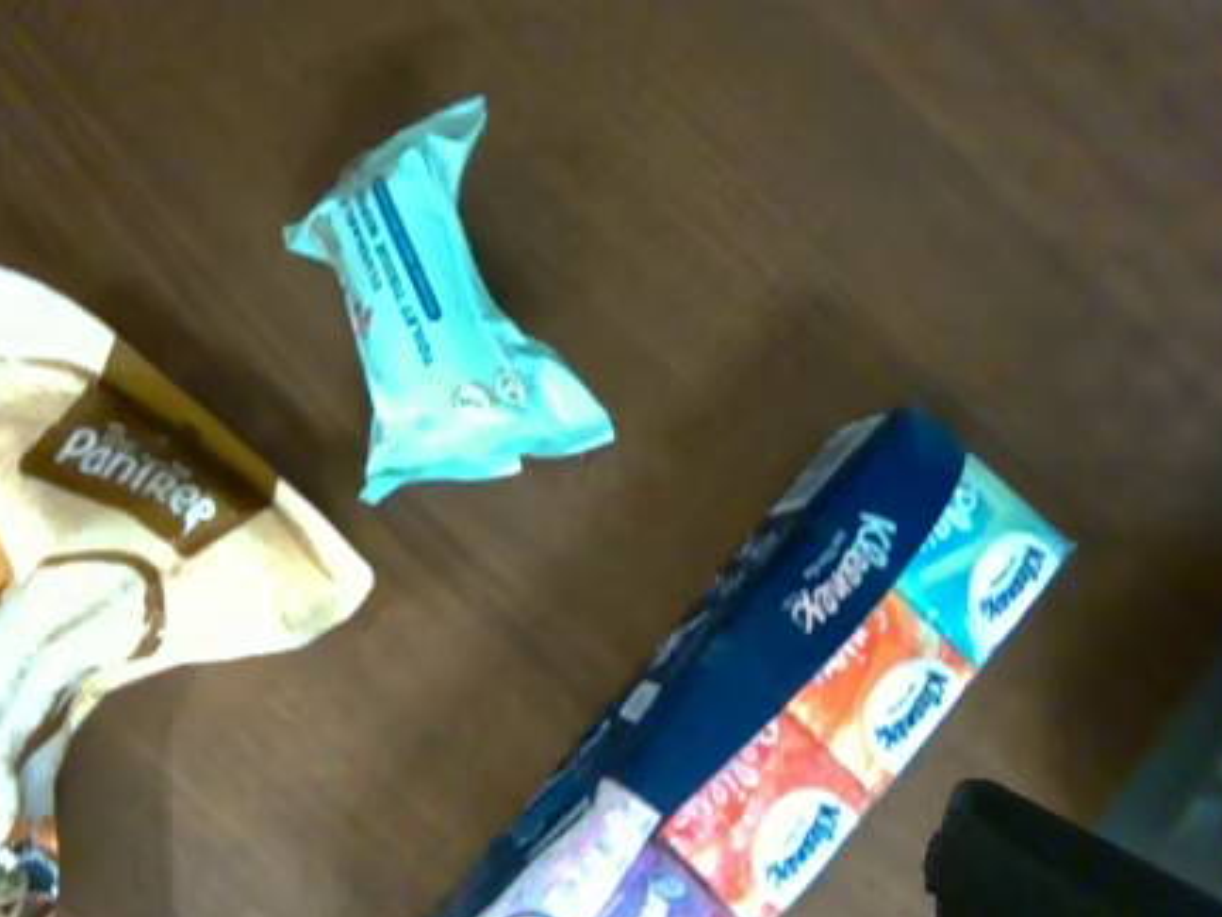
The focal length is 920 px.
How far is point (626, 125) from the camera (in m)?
0.351
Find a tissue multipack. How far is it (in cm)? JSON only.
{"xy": [773, 765], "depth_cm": 27.4}
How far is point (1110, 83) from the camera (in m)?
0.384
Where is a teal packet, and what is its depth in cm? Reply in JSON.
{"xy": [442, 298], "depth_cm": 28.2}
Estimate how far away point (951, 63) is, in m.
0.374
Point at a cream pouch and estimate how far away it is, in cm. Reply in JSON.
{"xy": [123, 510], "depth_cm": 27.0}
